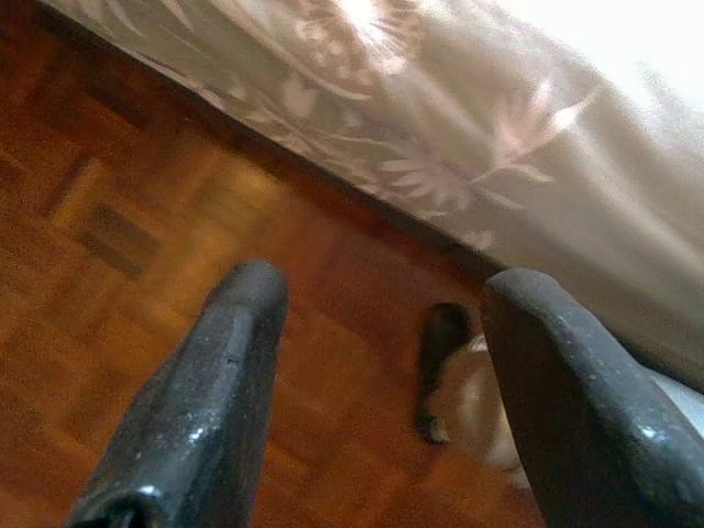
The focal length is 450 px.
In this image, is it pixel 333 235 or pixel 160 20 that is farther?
pixel 333 235

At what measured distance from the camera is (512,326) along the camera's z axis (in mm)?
89

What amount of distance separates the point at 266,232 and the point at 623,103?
52.6 cm

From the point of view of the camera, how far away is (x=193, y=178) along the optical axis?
0.701 meters

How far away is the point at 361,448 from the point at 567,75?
1.920 feet

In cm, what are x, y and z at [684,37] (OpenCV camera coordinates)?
(18.2, -12.3, 24.1)

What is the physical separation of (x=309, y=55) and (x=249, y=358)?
271 millimetres

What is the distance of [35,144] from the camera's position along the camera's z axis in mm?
769

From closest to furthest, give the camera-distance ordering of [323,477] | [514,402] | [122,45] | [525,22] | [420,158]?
[514,402] < [525,22] < [420,158] < [122,45] < [323,477]

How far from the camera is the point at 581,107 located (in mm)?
251

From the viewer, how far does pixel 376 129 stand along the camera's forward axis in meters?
0.319

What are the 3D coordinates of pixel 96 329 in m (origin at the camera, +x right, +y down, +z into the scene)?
(-0.405, 0.106, 0.694)

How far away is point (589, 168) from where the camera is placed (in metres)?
0.263

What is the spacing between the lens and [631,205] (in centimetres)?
26.5

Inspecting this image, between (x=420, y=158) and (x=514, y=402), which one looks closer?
(x=514, y=402)

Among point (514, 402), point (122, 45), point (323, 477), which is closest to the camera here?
point (514, 402)

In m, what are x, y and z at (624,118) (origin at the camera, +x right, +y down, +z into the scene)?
(0.153, -0.081, 0.247)

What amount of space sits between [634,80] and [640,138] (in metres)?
0.032

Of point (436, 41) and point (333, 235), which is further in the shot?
point (333, 235)

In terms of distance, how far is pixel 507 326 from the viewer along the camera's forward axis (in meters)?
0.092

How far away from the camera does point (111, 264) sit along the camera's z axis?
27.58 inches

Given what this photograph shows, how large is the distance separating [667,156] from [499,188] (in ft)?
0.309

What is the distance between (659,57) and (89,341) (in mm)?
776
